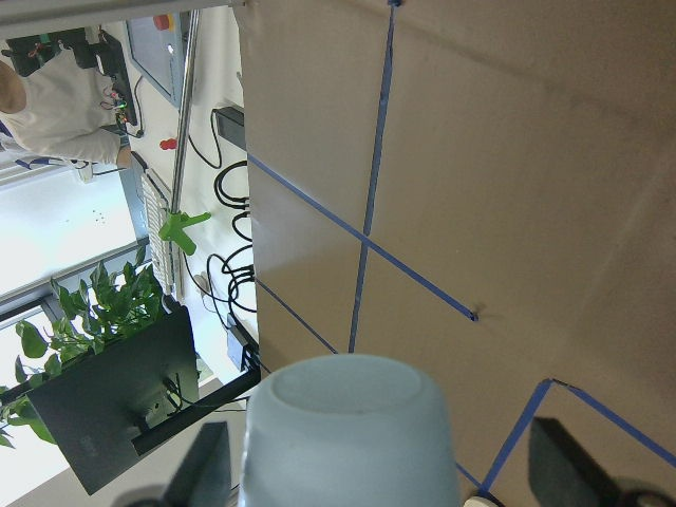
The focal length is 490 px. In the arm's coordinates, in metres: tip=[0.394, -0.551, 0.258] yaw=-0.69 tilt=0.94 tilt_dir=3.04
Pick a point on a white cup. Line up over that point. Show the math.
White cup: pixel (349, 430)
Where the gripper would land: (675, 186)
Offset right in the image ≈ 0.015 m, ignoring height (the point only appears left of the landing spot because of the viewpoint)
Offset up in the image ≈ 0.036 m, ignoring height (the point only appears below the landing spot because of the viewpoint)
Image right, in the arm's axes = (cos(yaw), sin(yaw)) = (cos(-0.69), sin(-0.69)) = (0.771, -0.637)
Image up, in the arm's axes = (-sin(yaw), cos(yaw)) = (0.637, 0.771)
Move = offset right * image right + offset up * image up = 0.015 * (0.771, -0.637) + 0.036 * (0.637, 0.771) = (0.034, 0.018) m
New position = tip + move = (0.394, -0.551) + (0.034, 0.018) = (0.428, -0.533) m
Distance to move = sqrt(0.034^2 + 0.018^2) = 0.038 m
Lined up to begin with (within 0.02 m)? 0.038 >= 0.02, so no
